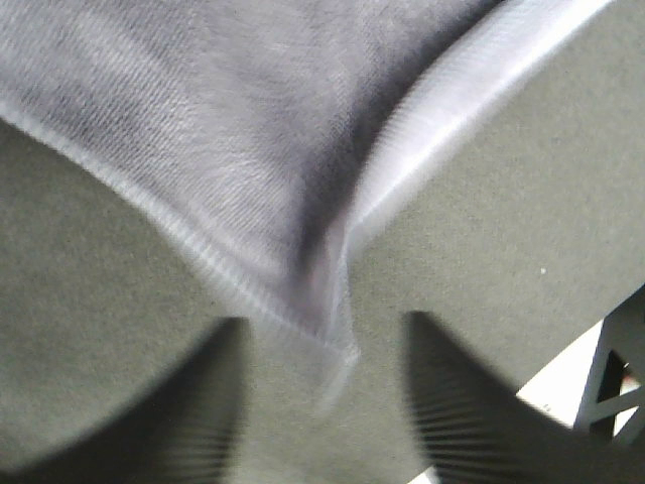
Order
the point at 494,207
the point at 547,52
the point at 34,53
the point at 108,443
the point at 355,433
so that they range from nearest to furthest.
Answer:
1. the point at 108,443
2. the point at 34,53
3. the point at 547,52
4. the point at 494,207
5. the point at 355,433

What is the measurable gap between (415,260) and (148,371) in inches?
4.62

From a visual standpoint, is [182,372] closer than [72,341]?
Yes

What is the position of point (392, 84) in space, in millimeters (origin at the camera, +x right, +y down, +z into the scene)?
(23, -43, 159)

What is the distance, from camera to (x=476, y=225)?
0.193m

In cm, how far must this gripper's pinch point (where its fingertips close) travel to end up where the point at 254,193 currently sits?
6.8

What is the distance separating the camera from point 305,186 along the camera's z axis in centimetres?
17.2

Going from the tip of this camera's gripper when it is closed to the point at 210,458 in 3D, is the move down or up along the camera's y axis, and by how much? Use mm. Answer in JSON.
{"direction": "down", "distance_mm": 19}

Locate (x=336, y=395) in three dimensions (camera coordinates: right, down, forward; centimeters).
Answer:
(0.7, 8.1, 23.1)

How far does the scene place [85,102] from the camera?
0.482 feet

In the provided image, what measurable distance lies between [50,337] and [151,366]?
0.128 ft

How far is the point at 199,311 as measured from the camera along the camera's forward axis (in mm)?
193

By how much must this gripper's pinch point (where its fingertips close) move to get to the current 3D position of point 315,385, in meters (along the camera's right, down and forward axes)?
(-0.002, 0.043, 0.105)

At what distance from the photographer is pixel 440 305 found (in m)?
0.212

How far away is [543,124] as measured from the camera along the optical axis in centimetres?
17.5

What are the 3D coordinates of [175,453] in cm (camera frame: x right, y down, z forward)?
(-2.4, 3.9, 8.4)

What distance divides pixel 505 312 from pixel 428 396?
11.8 centimetres

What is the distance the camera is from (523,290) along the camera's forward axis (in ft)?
0.705

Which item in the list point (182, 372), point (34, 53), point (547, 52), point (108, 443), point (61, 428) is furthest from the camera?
point (61, 428)

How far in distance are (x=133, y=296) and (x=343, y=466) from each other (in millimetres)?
148

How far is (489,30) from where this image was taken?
6.01 inches

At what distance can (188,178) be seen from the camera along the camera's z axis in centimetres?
16.4

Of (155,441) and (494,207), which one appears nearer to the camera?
(155,441)

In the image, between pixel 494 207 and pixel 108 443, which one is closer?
pixel 108 443

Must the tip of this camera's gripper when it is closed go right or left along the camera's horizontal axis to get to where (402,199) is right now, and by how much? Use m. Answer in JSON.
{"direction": "right", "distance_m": 0.030}

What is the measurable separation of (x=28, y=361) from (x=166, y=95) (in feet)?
0.395

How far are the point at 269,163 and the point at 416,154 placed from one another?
0.050 m
